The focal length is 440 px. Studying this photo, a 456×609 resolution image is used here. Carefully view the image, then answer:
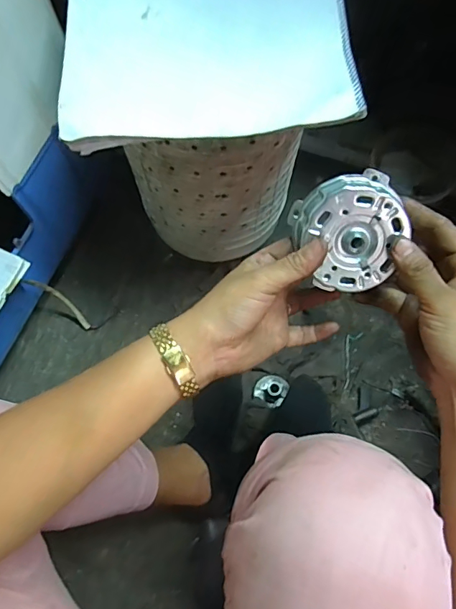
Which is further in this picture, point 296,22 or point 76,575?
point 76,575

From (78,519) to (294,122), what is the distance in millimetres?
448

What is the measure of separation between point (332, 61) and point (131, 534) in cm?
68.1

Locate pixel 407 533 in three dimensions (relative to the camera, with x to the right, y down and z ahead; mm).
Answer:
(88, 111, 215)

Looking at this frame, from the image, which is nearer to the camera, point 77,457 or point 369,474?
point 369,474

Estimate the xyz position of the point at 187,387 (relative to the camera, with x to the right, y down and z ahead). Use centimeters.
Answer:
(-2.8, 5.8, 30.7)

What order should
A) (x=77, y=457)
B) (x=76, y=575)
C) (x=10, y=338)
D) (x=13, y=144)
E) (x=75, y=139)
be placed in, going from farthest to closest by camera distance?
(x=10, y=338), (x=76, y=575), (x=13, y=144), (x=75, y=139), (x=77, y=457)

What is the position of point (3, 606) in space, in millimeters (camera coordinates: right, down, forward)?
(-168, 226, 332)

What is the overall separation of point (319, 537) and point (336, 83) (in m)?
0.419

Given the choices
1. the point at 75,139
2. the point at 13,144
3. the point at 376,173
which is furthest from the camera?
the point at 13,144

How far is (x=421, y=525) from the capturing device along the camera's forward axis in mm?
223

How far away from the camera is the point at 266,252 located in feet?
1.145

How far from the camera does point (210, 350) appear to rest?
30.8 centimetres

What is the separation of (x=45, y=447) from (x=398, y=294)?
0.278 m

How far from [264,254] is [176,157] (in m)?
0.236

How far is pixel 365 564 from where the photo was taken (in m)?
0.206

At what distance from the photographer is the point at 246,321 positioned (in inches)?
12.08

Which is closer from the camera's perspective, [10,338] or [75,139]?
[75,139]

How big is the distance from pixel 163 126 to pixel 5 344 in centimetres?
45.3

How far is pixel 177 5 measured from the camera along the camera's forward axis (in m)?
0.509

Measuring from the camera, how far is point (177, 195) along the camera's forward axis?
0.604 metres

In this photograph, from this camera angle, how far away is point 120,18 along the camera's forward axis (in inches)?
19.44

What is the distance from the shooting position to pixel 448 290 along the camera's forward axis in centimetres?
29.2
